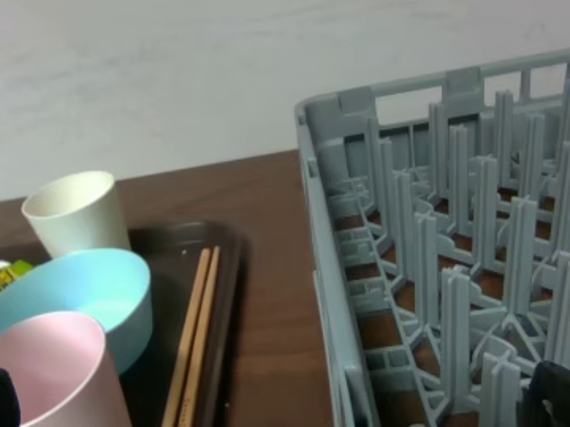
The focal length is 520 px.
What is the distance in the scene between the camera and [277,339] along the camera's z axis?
342mm

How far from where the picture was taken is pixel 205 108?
59.2 cm

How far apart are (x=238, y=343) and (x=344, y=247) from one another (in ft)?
0.383

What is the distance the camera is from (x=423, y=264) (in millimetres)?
293

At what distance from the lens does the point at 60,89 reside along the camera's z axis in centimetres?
57.7

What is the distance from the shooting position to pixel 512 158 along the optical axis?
44.3cm

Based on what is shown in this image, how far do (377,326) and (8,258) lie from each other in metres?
0.373

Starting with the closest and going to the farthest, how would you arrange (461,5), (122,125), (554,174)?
(554,174)
(461,5)
(122,125)

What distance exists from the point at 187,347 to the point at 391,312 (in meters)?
0.136

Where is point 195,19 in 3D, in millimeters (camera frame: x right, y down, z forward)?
(-96, -206, 545)

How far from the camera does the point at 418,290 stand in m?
0.307

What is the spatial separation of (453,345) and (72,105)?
507mm

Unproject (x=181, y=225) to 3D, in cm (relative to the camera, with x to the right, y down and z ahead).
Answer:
(-10.0, 1.2, 48.9)

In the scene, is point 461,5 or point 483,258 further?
point 461,5

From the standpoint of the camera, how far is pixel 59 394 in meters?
0.266

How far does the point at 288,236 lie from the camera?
452mm

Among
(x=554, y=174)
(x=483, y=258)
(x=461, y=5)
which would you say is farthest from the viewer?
(x=461, y=5)

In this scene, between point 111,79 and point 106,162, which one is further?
point 106,162

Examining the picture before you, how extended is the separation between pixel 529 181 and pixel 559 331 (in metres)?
0.172

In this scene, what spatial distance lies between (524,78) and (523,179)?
112 millimetres

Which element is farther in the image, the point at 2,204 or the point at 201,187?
the point at 2,204

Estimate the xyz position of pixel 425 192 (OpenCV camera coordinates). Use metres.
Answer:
(0.122, -0.018, 0.456)

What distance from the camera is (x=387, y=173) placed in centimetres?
44.4
